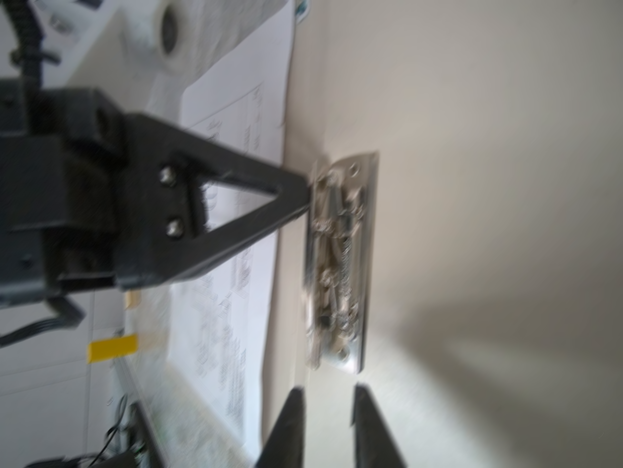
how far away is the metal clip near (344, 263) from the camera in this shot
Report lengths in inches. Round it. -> Roughly 5 inches
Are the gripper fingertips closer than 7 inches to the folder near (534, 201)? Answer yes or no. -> Yes
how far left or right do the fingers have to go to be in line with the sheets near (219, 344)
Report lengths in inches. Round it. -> Left 4 inches
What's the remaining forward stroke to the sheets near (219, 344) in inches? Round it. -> Roughly 5 inches
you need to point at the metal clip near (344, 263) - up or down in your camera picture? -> Up
